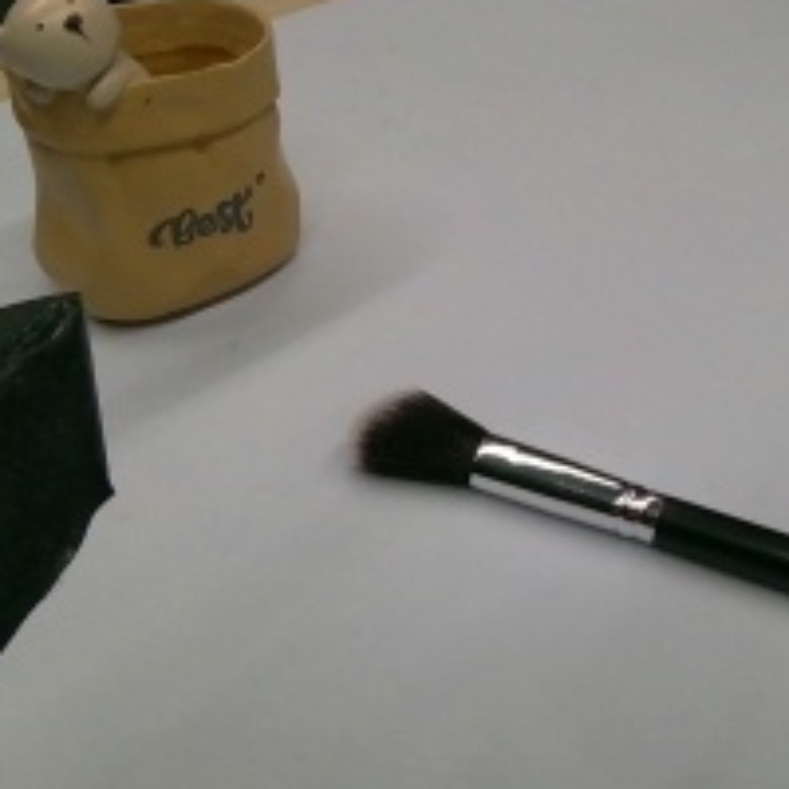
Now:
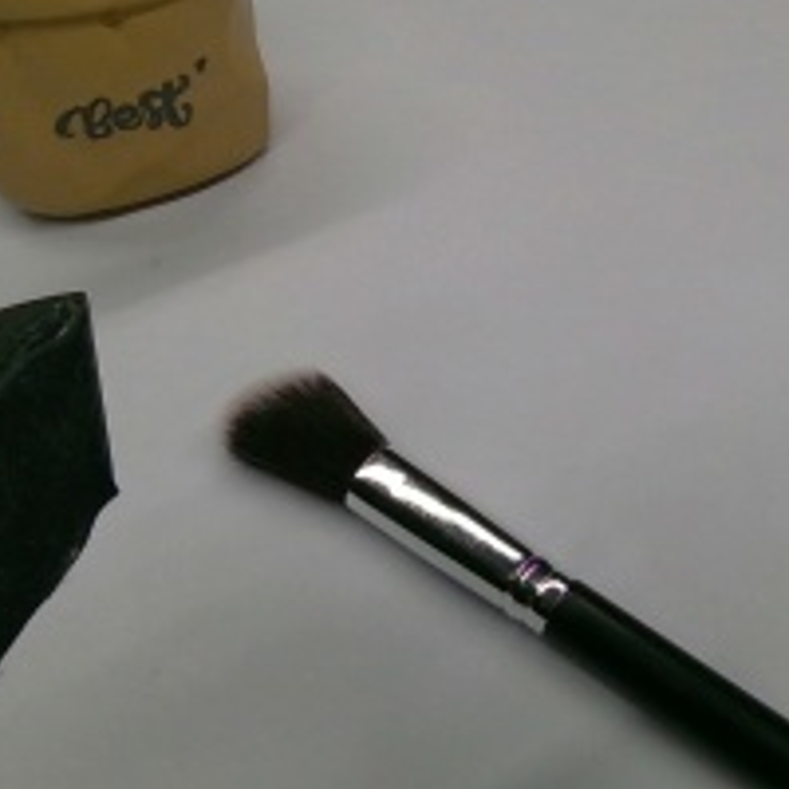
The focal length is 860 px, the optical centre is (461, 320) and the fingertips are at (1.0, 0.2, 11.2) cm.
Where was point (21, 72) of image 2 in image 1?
[126, 194]
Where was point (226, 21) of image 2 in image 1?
[275, 145]
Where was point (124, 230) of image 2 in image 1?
[194, 326]
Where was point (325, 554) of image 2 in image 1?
[455, 530]
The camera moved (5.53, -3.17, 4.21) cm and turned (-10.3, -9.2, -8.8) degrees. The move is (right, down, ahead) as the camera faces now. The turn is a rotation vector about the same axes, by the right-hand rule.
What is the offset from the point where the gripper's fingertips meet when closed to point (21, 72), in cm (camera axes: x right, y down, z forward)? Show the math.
Match in image 1: (126, 194)
Lens distortion: small
Corrected for the turn = (126, 194) rotated by (10.3, 9.2, 8.8) degrees = (299, 0)
Disparity in x = 299 - 21 = 278 px
Pixels from centre = 299 - 461 = -162 px
Depth = (focal length * move right - pixels from centre * move ahead) / disparity = (860 * 5.53 - (-162) * 4.21) / 278 = (4755.8 - (-682.02)) / 278 = 5437.82 / 278 = 19.6 cm
Right of the camera = (x - centre x) * depth / focal length = (21 - 461) * 19.6 / 860 = -10.0 cm
Down from the camera = (y - centre y) * depth / focal length = (72 - 320) * 19.6 / 860 = -5.7 cm
Offset = (right, down, depth) - fingertips = (-10.0, -5.7, 19.6) - (1.0, 0.2, 11.2) = (-11.0, -5.9, 8.4) cm
Between the fingers? no
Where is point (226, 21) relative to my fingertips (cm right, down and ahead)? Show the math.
Match in image 1: (275, 145)
Lens distortion: small
Corrected for the turn = (275, 145) rotated by (10.3, 9.2, 8.8) degrees = (451, -36)
Disparity in x = 451 - 226 = 225 px
Pixels from centre = 451 - 461 = -10 px
Depth = (focal length * move right - pixels from centre * move ahead) / disparity = (860 * 5.53 - (-10) * 4.21) / 225 = (4755.8 - (-42.1)) / 225 = 4797.9 / 225 = 21.3 cm
Right of the camera = (x - centre x) * depth / focal length = (226 - 461) * 21.3 / 860 = -5.8 cm
Down from the camera = (y - centre y) * depth / focal length = (21 - 320) * 21.3 / 860 = -7.4 cm
Offset = (right, down, depth) - fingertips = (-5.8, -7.4, 21.3) - (1.0, 0.2, 11.2) = (-6.8, -7.6, 10.1) cm
Between the fingers? no
